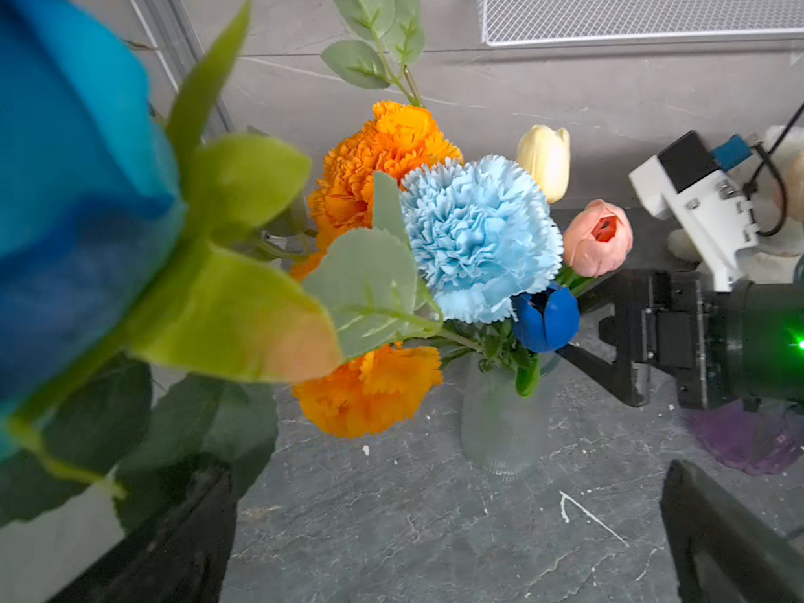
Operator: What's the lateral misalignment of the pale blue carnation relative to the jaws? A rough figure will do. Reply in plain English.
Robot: With respect to the gripper tips, the lateral displacement of the pale blue carnation is 1 centimeter right.
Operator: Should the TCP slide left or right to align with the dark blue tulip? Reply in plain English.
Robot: In this image, the dark blue tulip sits on the gripper's right.
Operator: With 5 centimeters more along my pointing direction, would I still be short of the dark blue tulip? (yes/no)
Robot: Yes.
